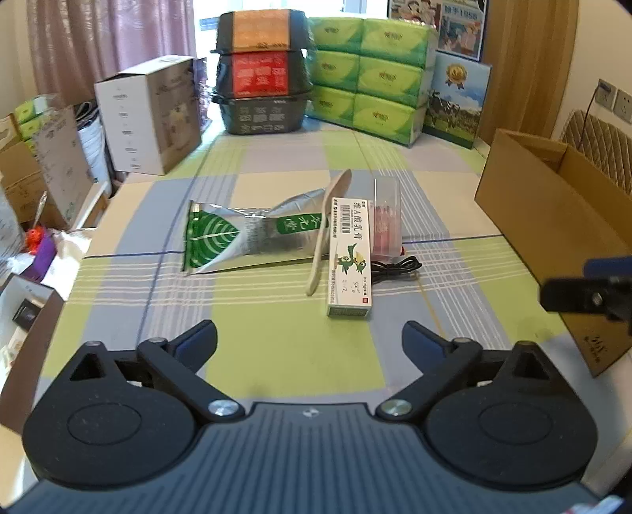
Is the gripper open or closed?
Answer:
The gripper is open, with a wide gap between its two fingers.
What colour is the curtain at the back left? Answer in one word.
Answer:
Pink
How much greater is the camera distance to the spot at (308,82) than to the spot at (162,418) in cm? Round it. Digits only.
Answer:
46
Can you tell me which is farther away, the spot at (189,31) or the spot at (201,261)?
Answer:
spot at (189,31)
The spot at (412,224) farther than the pale beige plastic spoon near (320,235) by in cm? Round it. Digits only.
Answer:
6
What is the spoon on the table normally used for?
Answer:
It is normally used for scooping, stirring or eating food.
